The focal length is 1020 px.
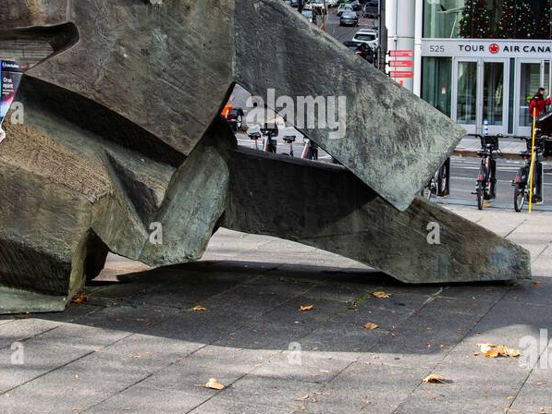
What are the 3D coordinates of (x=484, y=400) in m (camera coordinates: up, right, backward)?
(-1.18, 1.27, -6.23)

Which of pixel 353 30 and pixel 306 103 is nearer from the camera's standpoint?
pixel 306 103

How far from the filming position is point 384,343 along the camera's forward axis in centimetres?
751

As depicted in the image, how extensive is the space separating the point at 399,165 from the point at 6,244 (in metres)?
3.21

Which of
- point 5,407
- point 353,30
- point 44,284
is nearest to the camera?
point 5,407

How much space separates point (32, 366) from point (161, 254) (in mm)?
1779

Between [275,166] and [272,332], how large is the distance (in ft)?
5.89

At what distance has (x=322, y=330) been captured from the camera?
309 inches

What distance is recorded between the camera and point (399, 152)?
8492mm

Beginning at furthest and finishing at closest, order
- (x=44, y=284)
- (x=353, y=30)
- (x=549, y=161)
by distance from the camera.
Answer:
(x=353, y=30)
(x=549, y=161)
(x=44, y=284)

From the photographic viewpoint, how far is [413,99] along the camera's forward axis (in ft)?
28.2

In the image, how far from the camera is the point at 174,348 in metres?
7.24

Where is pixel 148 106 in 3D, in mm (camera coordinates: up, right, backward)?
(790, -1002, -7992)

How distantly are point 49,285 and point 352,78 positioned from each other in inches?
116

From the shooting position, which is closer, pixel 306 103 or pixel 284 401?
pixel 284 401

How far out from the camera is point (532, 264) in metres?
10.8

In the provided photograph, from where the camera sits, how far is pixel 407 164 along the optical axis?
8488mm

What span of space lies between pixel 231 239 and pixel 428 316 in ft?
14.1

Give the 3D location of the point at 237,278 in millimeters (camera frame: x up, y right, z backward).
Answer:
(-675, -366, -9678)

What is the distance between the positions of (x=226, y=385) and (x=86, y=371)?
95 centimetres

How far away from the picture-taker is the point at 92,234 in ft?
26.8

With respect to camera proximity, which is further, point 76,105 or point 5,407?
point 76,105

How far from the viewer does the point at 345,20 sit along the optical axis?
70059 millimetres
